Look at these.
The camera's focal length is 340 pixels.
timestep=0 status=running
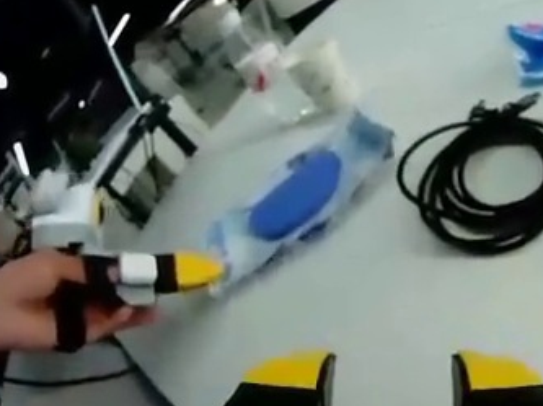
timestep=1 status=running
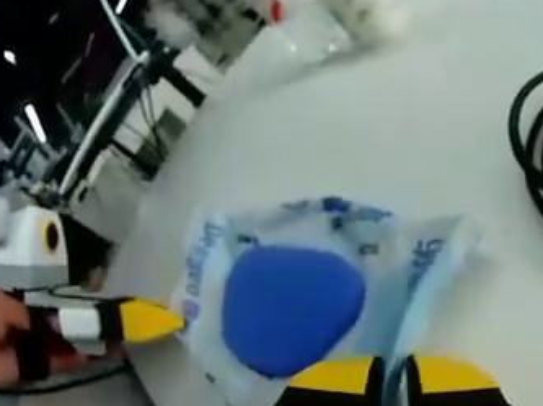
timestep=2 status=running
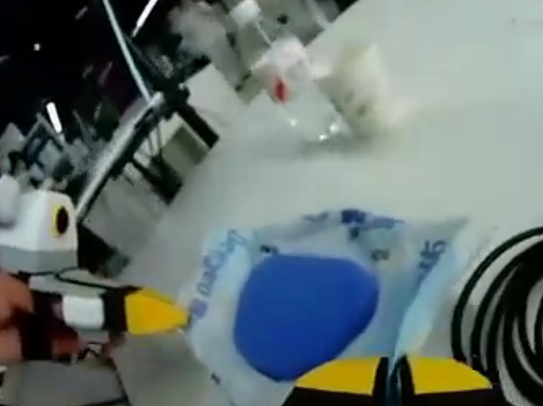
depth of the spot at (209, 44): 453.4 centimetres
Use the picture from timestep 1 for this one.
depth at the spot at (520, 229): 11.4 centimetres
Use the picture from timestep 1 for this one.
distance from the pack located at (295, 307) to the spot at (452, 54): 19.8 centimetres
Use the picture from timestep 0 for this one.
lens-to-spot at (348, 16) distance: 74.8 centimetres
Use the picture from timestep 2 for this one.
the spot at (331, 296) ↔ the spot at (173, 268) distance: 32.8 centimetres
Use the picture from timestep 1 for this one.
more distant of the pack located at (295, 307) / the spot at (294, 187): The spot at (294, 187)
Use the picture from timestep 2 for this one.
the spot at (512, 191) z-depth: 17.4 centimetres
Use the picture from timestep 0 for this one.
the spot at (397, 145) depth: 28.5 centimetres
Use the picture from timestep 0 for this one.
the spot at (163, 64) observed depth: 458.7 centimetres
